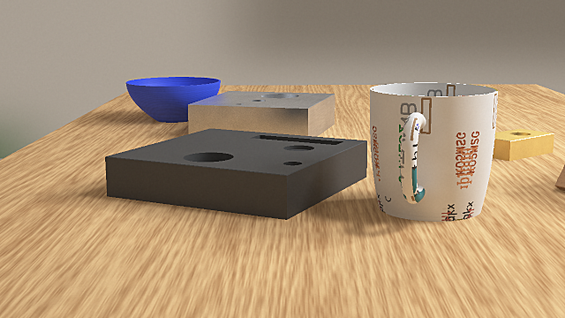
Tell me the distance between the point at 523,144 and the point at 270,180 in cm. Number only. 30
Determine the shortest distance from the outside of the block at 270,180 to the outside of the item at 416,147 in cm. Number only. 4
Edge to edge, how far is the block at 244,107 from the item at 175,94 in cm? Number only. 1
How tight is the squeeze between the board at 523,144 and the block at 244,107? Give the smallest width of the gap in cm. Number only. 17
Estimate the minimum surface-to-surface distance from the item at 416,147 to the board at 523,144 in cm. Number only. 15
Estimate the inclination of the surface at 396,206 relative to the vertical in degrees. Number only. 12
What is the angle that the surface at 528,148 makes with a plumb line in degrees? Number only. 0
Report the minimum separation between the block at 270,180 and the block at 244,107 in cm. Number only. 11
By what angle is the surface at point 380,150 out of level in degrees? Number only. 86
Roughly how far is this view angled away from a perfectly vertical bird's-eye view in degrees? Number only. 79
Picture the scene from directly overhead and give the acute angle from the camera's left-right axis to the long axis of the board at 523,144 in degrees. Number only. 38
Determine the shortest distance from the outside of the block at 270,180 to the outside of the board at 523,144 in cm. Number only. 15
